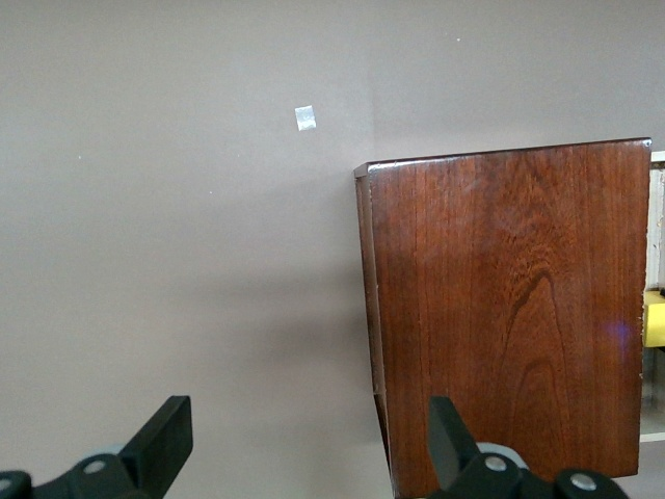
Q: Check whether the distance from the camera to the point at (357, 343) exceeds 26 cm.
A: Yes.
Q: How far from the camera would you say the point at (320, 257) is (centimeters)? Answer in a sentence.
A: The point at (320, 257) sits 58.0 cm from the camera.
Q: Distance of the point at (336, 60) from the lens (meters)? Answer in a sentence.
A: The point at (336, 60) lies at roughly 0.535 m from the camera.
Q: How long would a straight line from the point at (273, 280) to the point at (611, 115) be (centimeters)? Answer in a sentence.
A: A string stretched from the point at (273, 280) to the point at (611, 115) would measure 52.5 cm.
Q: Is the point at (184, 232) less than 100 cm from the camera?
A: Yes.
